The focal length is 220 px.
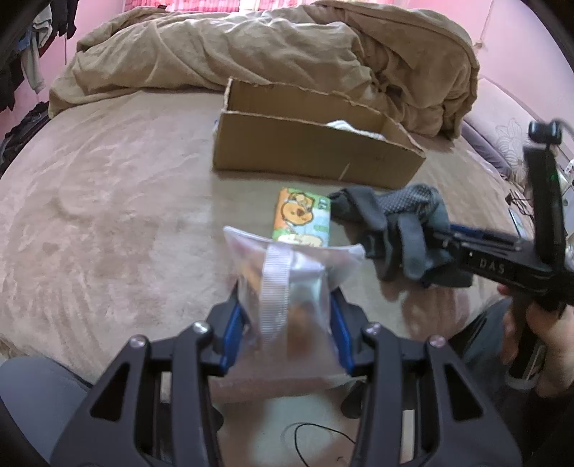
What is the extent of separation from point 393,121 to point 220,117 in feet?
0.88

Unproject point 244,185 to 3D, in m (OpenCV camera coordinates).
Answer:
(-0.041, -0.046, 0.213)

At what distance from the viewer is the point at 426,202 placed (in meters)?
0.17

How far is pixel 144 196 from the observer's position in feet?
0.59

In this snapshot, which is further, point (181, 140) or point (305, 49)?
point (305, 49)

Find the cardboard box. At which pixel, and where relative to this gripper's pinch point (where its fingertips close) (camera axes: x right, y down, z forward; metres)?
(316,151), offset (0.031, -0.116, 0.080)

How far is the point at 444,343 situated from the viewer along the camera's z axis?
6.0 cm

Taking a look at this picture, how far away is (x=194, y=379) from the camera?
0.05m

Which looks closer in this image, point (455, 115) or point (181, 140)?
point (181, 140)

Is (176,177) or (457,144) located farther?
(457,144)

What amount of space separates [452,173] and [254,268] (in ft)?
1.82

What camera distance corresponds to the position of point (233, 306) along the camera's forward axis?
0.09m

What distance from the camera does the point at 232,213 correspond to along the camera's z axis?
19.1 centimetres

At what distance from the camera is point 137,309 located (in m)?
0.13

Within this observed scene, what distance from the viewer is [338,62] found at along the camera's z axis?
33.3 centimetres

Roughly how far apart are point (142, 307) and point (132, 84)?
50.5cm

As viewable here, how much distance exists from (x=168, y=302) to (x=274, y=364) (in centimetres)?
9.1

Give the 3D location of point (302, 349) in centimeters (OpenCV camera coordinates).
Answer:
(0.8, 5.6, 9.4)
